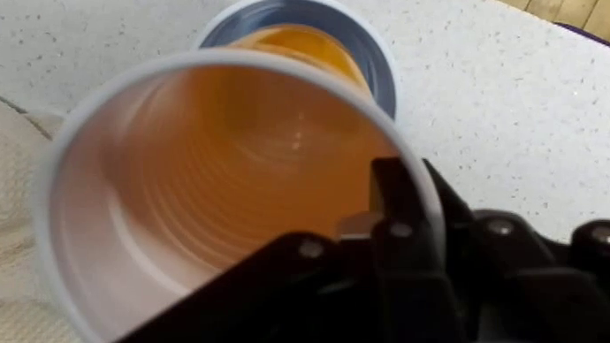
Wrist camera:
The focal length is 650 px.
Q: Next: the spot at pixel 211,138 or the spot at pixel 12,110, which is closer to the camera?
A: spot at pixel 211,138
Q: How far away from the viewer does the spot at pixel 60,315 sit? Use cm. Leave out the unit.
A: 41.1
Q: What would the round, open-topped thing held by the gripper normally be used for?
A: Holding drinks
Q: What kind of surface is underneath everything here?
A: It is a white or light grey surface with small dark speckles.
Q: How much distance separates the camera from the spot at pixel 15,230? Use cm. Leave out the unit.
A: 37.2
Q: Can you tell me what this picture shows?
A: A black gripper holds a pale cup with an orange tint inside, tilted over a dark blue-grey round container with something orange in it, on a speckled light surface with a cream cloth at the left.
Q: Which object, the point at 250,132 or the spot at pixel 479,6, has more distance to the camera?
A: spot at pixel 479,6
